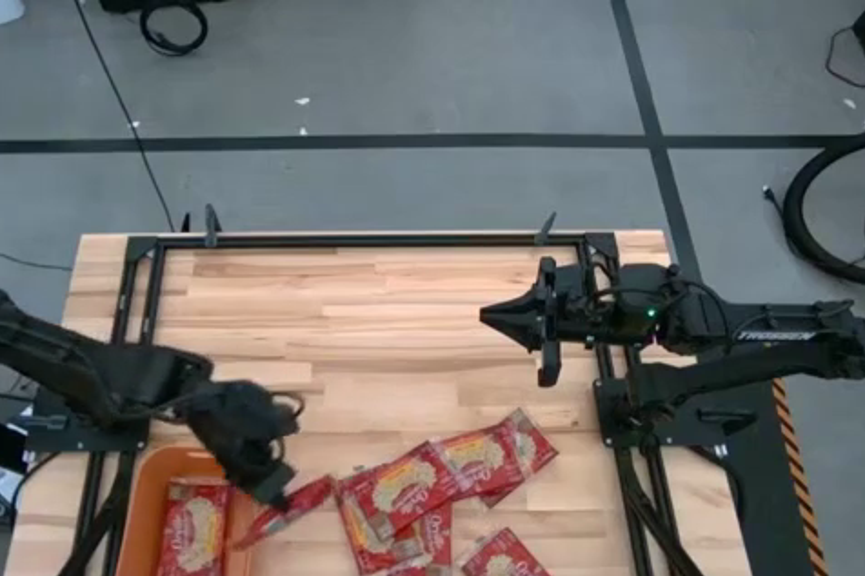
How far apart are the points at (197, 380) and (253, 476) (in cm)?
12.8
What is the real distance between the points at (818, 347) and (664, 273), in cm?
31.2
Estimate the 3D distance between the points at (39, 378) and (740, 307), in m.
0.920
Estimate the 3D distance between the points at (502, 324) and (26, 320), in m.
0.564
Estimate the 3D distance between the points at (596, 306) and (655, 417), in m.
0.312
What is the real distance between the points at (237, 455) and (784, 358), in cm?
75.1
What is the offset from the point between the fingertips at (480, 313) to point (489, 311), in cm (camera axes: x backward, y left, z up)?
-0.1, -1.2, 0.2
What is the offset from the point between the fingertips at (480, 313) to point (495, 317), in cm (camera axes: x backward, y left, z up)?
1.6, -1.6, -0.5
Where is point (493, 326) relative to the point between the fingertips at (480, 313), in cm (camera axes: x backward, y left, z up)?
0.7, -1.5, -1.7
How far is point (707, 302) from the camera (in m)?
0.708
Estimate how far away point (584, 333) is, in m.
0.719
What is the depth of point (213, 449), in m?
0.687
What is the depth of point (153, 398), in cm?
63.3
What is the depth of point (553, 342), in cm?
68.7
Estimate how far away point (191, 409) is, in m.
0.644
